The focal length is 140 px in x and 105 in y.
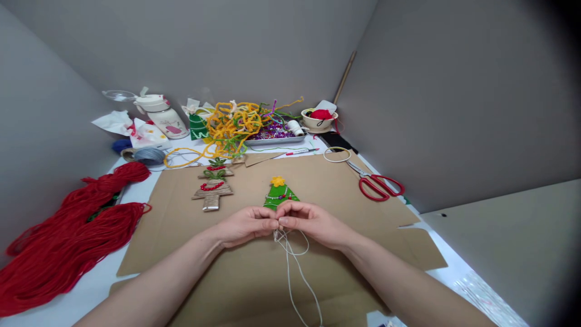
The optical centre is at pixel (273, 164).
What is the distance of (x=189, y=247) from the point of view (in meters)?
0.219

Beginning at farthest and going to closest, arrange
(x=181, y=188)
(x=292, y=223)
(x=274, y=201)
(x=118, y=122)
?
(x=118, y=122)
(x=181, y=188)
(x=274, y=201)
(x=292, y=223)

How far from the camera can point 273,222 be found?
0.220 meters

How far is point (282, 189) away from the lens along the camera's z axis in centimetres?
34.3

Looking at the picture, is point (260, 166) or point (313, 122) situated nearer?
point (260, 166)

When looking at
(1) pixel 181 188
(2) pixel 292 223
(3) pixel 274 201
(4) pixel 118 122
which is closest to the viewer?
(2) pixel 292 223

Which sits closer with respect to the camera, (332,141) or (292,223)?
(292,223)

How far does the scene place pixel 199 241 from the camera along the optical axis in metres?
0.223

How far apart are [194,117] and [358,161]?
1.779ft

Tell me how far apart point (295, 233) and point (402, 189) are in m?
0.306

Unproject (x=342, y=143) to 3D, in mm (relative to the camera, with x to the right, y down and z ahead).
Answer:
(253, -100, 519)

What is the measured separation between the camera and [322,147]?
503 mm

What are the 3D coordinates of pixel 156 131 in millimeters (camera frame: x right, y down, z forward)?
(-382, -139, 461)

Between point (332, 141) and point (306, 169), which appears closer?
point (306, 169)

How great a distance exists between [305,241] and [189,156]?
1.461 ft

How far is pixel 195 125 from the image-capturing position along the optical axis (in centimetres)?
45.6

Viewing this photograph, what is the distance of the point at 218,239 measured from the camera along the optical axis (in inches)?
8.83

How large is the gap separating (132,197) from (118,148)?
0.760 ft

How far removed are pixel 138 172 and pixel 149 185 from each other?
5.6 cm

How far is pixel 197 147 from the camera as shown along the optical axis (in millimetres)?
508

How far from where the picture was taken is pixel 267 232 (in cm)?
25.5

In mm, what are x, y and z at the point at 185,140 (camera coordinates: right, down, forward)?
(-320, -112, 516)

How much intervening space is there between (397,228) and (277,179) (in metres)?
0.298
